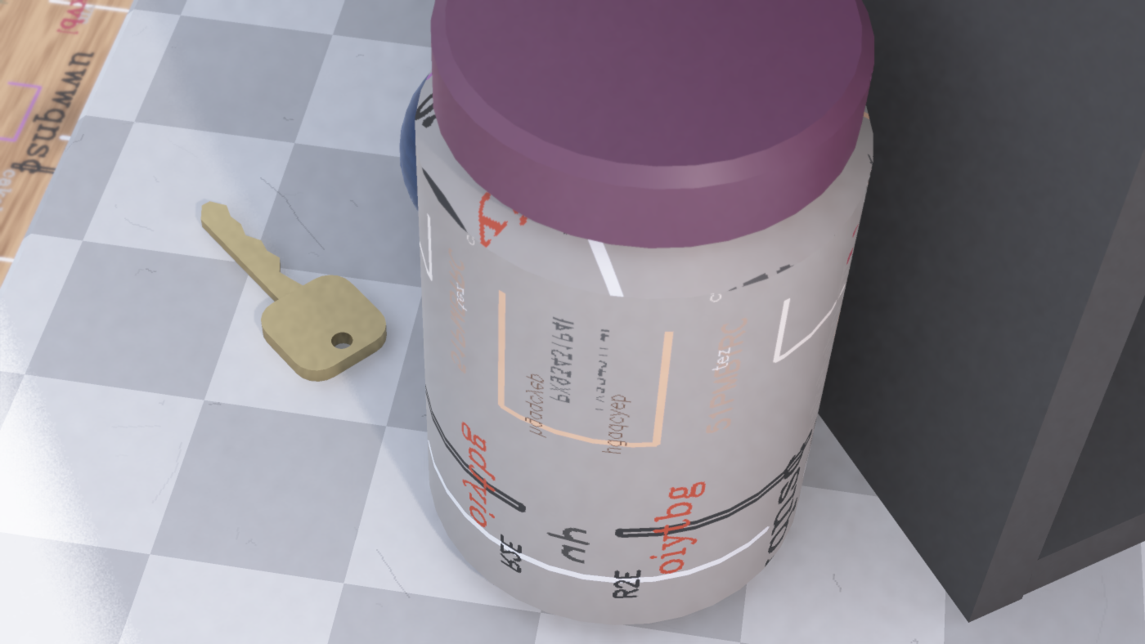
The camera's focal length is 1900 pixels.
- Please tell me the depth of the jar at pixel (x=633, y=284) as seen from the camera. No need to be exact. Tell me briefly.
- Roughly 250 mm.
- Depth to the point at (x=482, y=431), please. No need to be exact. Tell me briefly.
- Maybe 287 mm.
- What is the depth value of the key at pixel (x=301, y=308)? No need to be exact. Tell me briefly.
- The depth is 358 mm.
